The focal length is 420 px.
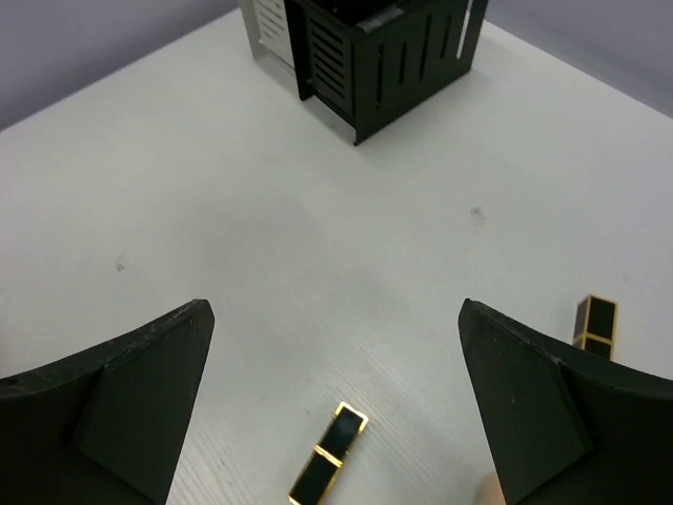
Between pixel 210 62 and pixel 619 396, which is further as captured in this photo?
pixel 210 62

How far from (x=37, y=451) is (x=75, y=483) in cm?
1.4

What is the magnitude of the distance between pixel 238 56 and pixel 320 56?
186mm

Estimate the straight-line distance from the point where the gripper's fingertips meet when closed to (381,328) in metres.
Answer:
0.216

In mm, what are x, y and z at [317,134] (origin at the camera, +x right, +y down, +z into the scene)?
(-18, -134, 475)

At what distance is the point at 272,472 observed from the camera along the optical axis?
306mm

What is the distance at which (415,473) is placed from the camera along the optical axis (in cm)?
30.0

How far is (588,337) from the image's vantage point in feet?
1.053

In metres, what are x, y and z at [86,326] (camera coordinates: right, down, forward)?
(-0.224, 0.069, 0.374)

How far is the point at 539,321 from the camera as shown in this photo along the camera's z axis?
35.1 centimetres

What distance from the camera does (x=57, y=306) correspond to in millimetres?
386

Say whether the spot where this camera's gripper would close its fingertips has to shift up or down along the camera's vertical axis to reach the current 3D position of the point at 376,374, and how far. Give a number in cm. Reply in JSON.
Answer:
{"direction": "down", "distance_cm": 8.0}

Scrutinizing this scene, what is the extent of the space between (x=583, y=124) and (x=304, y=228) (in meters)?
0.333

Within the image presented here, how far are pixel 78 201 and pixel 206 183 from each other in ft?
0.467

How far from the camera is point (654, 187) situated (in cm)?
41.0

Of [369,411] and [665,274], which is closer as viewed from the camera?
[369,411]

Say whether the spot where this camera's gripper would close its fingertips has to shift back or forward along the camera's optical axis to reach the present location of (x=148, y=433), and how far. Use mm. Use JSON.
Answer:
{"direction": "back", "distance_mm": 48}

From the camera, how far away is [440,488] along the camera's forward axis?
295mm

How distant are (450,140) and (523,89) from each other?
4.88 inches

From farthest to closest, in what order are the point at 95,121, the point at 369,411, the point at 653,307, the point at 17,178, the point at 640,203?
the point at 95,121 → the point at 17,178 → the point at 640,203 → the point at 653,307 → the point at 369,411

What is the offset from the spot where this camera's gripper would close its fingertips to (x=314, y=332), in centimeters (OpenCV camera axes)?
(-1.5, 5.0, 20.9)

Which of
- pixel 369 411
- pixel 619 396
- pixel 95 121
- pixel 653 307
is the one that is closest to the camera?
pixel 619 396

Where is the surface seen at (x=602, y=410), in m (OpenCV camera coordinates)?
(0.045, 0.026, 0.068)

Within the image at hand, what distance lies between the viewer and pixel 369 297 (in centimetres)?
37.2

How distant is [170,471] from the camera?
11.4 centimetres

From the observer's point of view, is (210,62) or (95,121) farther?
(210,62)

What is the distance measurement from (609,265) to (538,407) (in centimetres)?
35.1
